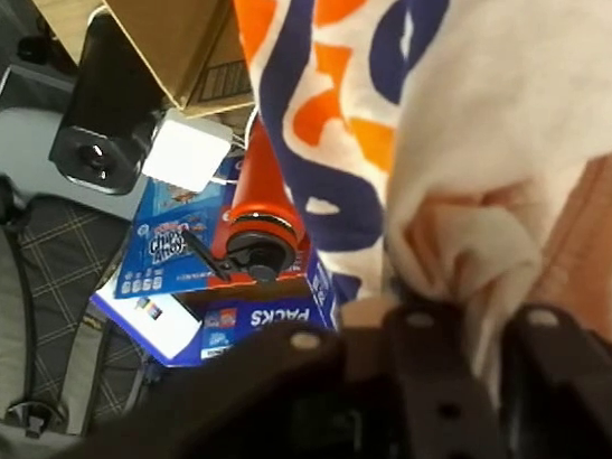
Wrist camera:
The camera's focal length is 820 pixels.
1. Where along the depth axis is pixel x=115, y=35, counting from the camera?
About 88.3 cm.
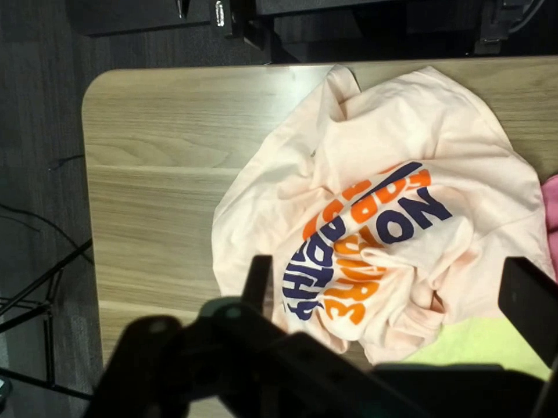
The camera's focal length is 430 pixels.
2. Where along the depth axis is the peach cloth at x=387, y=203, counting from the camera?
About 35.6 cm.
